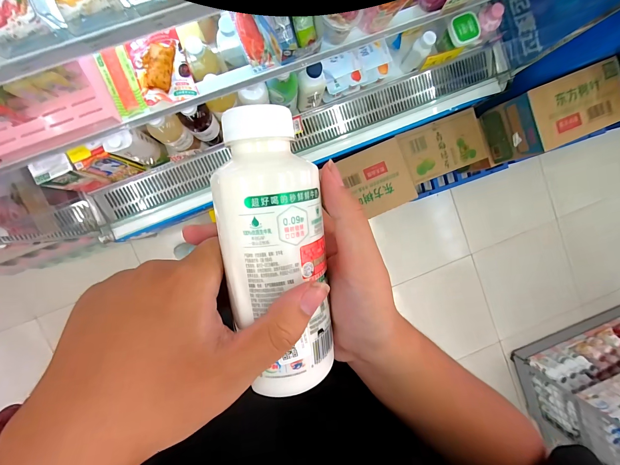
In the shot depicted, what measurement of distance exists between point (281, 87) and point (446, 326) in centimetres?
155.2

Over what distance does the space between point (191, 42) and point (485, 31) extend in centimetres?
85.0

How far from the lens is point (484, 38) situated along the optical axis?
2.946 ft

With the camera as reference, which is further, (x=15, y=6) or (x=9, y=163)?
(x=9, y=163)

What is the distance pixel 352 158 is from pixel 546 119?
58.7cm

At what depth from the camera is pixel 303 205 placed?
148 millimetres

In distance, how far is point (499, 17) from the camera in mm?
809

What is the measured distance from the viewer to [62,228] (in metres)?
0.776

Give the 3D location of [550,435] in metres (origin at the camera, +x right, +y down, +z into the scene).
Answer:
(1.190, 1.004, 1.381)

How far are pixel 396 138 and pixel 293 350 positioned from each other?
38.22 inches

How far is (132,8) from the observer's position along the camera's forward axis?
1.240 feet

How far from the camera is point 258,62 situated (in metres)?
0.627

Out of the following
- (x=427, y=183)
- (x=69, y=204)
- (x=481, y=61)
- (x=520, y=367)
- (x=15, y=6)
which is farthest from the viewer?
(x=520, y=367)

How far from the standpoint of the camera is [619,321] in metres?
1.393

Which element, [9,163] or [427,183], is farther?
[427,183]

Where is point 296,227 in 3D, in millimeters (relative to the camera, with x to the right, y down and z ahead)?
(-7, -2, 147)

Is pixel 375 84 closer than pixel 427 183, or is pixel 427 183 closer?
pixel 375 84

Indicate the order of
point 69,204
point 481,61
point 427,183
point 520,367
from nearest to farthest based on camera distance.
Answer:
1. point 69,204
2. point 481,61
3. point 427,183
4. point 520,367

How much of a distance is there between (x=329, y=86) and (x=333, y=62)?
63 mm

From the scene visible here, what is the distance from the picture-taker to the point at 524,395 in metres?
1.444

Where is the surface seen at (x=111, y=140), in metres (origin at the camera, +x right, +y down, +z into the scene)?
(-0.464, -0.215, 0.651)

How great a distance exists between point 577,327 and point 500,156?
3.719 feet

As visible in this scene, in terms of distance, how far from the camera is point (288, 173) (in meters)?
0.157
